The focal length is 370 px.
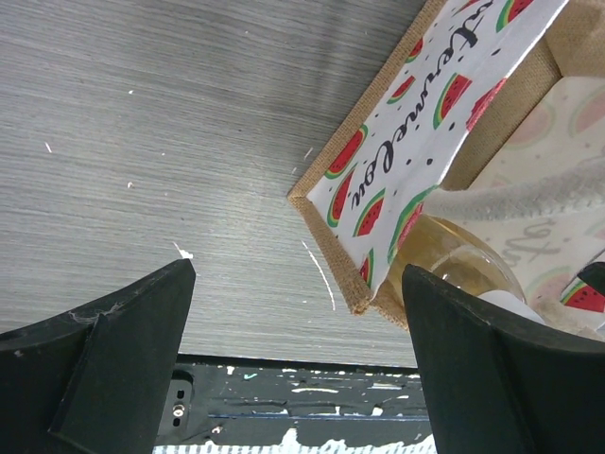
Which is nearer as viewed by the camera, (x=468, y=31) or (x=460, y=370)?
(x=460, y=370)

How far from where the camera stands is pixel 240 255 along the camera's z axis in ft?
1.017

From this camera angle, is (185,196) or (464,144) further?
(464,144)

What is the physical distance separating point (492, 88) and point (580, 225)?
15.7 centimetres

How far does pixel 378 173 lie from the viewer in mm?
202

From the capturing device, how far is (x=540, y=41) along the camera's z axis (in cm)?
28.5

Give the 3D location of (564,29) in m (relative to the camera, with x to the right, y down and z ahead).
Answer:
(0.183, -0.139, 0.256)

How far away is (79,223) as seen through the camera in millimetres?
276

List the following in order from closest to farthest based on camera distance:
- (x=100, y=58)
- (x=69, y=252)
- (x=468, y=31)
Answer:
(x=468, y=31) → (x=100, y=58) → (x=69, y=252)

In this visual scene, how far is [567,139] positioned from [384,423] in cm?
33.8

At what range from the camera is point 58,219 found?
272mm

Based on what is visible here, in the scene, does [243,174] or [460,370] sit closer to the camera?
[460,370]

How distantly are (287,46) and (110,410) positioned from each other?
24.2cm

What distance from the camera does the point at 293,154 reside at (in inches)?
11.26

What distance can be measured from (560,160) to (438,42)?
5.22 inches

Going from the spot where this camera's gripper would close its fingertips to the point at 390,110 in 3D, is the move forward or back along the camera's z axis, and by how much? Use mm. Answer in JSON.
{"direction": "forward", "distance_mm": 98}

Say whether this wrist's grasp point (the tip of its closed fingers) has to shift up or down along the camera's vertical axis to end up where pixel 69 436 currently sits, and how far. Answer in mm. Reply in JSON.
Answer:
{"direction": "down", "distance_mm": 25}

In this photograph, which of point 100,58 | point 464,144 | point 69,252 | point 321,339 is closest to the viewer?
point 100,58

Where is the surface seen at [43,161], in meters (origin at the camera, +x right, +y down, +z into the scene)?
(-0.181, -0.047, 0.255)

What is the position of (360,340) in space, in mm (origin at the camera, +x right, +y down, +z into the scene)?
(58, 111, 369)

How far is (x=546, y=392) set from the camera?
0.064m

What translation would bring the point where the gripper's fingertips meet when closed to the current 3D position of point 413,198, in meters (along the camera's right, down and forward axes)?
(0.049, -0.030, 0.008)

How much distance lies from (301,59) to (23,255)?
25.3 centimetres

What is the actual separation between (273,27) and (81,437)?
251mm

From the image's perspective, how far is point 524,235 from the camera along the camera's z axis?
0.263 metres

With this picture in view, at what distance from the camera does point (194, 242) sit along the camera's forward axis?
0.298 meters

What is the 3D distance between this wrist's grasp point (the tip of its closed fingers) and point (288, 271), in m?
0.176
